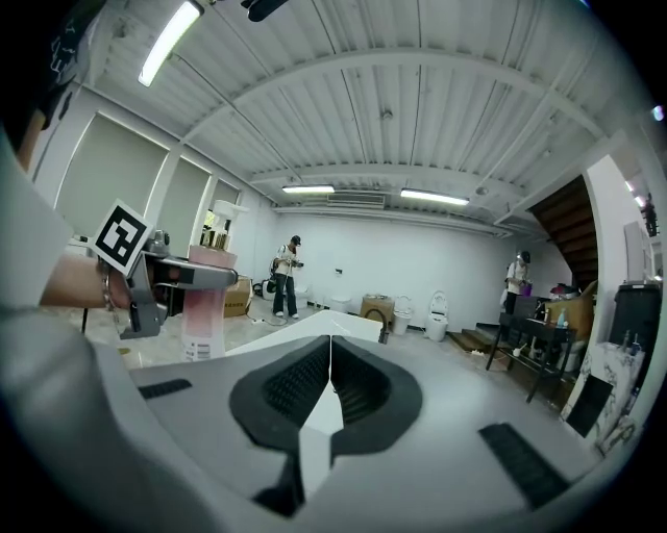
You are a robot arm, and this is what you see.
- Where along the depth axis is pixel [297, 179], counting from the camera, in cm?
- Approx. 276.4cm
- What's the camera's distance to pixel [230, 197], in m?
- Approx. 3.107m
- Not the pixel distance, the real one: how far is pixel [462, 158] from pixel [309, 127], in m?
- Approx. 2.137m
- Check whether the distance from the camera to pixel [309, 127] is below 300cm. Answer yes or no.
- Yes
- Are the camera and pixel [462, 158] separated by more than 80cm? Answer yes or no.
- Yes
